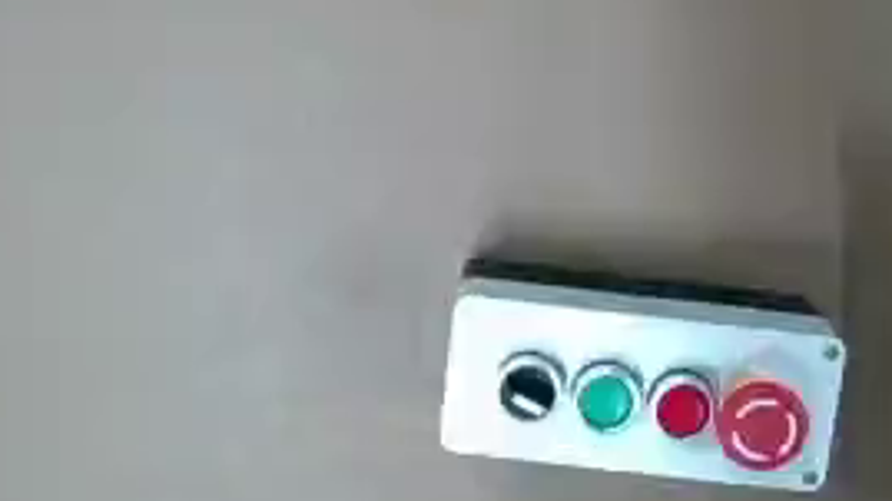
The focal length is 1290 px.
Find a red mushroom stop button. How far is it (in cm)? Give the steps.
Pixel: (761, 423)
Opposite edges: (717, 424), (807, 424)
Size in pixels = 807 − 717 = 90 px
Real size ≈ 3.8 cm
Distance = focal length × real size / size in pixels = 1290 × 3.8 / 90 = 54.5 cm
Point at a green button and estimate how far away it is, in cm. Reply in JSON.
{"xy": [608, 399], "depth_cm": 54.8}
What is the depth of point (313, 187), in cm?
61.0
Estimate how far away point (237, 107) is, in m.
0.604
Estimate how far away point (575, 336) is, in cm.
55.4
